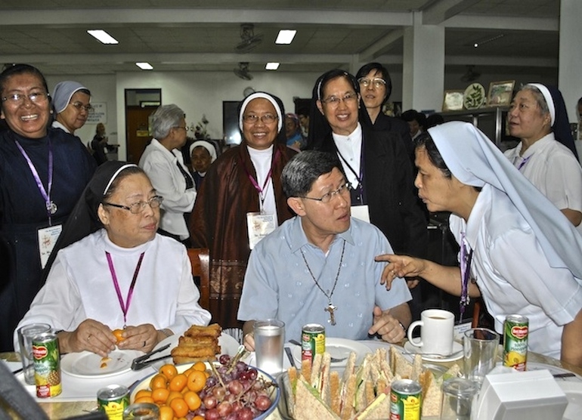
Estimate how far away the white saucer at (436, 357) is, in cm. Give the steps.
Opposite edges: (404, 351), (463, 351)
Real span ≈ 20.5 cm
Apparent span = 463 − 404 = 59 px
Focal length ≈ 540 px
Depth = focal length × real span ÷ apparent span = 540 × 20.5 ÷ 59 = 187.6 cm
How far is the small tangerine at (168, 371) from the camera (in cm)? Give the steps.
Opposite edges: (162, 365), (175, 376)
Real span ≈ 4.7 cm
Apparent span = √((175 − 162)² + (376 − 365)²) = 17 px
Depth = focal length × real span ÷ apparent span = 540 × 4.7 ÷ 17 = 149.3 cm
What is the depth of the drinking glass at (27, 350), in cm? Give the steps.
Opposite edges: (45, 323), (26, 383)
Real span ≈ 20.1 cm
Apparent span = √((45 − 26)² + (383 − 323)²) = 63 px
Depth = focal length × real span ÷ apparent span = 540 × 20.1 ÷ 63 = 172.3 cm
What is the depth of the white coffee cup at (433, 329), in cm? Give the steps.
Opposite edges: (407, 332), (453, 332)
Real span ≈ 15.9 cm
Apparent span = 453 − 407 = 46 px
Depth = focal length × real span ÷ apparent span = 540 × 15.9 ÷ 46 = 186.7 cm
